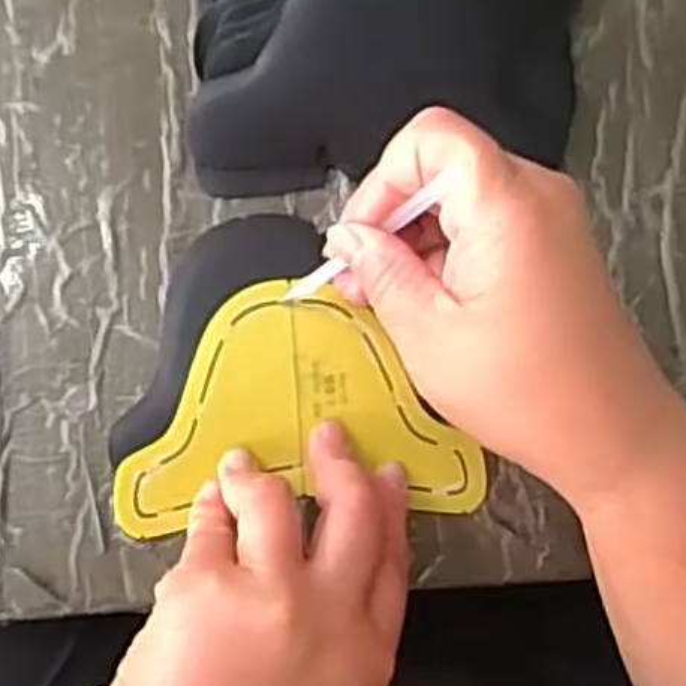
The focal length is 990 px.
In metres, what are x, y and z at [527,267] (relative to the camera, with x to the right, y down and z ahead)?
(0.052, -0.020, 0.286)

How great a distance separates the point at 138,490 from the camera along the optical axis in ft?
1.180

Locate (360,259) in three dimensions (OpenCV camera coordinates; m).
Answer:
(0.005, -0.026, 0.321)

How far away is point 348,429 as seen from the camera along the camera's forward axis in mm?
374

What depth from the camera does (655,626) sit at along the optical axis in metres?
0.324

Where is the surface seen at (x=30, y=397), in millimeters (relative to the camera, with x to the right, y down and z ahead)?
(-116, 21, 362)

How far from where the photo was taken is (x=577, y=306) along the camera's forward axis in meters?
0.291

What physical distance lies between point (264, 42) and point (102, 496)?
0.583 feet

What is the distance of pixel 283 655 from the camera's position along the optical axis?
0.295m

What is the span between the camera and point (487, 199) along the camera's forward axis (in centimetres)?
28.7

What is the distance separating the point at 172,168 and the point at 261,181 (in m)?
0.034

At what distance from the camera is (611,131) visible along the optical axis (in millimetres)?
410

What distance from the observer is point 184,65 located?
38.9cm

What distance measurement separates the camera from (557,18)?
0.395 metres

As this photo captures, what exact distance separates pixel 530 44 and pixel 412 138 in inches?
4.45
